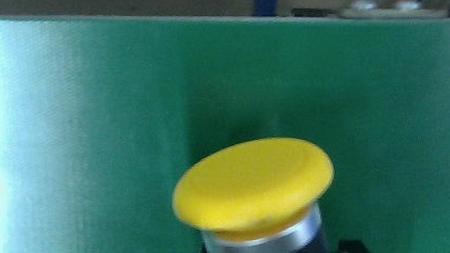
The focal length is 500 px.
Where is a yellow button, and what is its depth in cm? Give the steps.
Location: (250, 189)
Edges: (176, 214), (331, 163)
Size in pixels = √((331 - 176)² + (214 - 163)²) = 163 px
Physical size ≈ 4.3 cm
Distance = focal length × physical size / size in pixels = 500 × 4.3 / 163 = 13.2 cm
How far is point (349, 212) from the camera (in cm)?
16.4
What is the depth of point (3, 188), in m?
0.151
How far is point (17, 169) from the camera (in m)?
0.151
